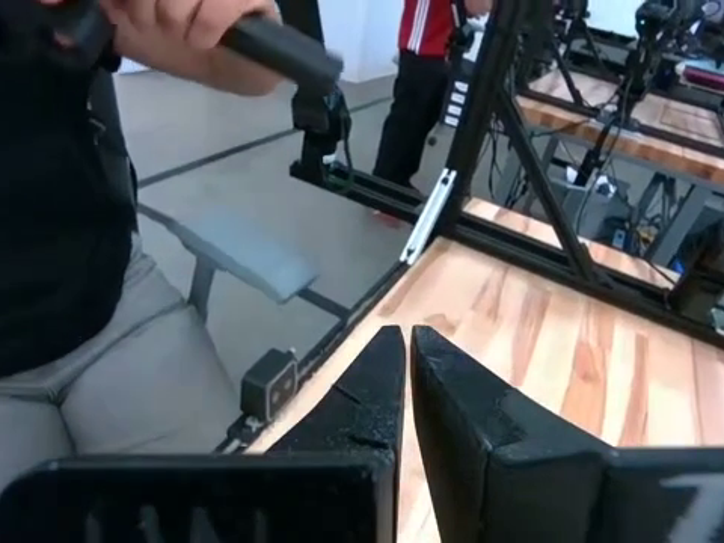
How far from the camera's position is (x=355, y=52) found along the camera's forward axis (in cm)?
445.5

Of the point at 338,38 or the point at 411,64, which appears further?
the point at 338,38

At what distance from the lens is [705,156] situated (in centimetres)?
153.3

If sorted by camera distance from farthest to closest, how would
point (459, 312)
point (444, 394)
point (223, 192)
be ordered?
point (223, 192) > point (459, 312) > point (444, 394)

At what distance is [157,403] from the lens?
560mm

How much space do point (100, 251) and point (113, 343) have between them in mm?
119

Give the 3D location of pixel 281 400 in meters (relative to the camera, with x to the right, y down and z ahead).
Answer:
(-0.070, 0.112, 0.429)

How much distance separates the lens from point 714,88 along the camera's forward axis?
6.969 feet

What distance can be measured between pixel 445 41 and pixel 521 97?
47.6cm

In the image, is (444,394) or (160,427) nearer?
(444,394)

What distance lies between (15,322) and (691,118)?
91.81 inches

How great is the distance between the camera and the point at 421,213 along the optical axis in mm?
776

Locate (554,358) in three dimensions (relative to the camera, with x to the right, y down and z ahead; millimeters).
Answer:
(228, 103, 579)

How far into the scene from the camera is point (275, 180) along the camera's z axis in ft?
9.29

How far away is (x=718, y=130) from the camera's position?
186.4 cm

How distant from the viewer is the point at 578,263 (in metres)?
0.71

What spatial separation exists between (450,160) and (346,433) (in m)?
0.69

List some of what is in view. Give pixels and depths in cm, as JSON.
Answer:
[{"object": "seated person", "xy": [11, 227], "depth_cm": 45.3}]
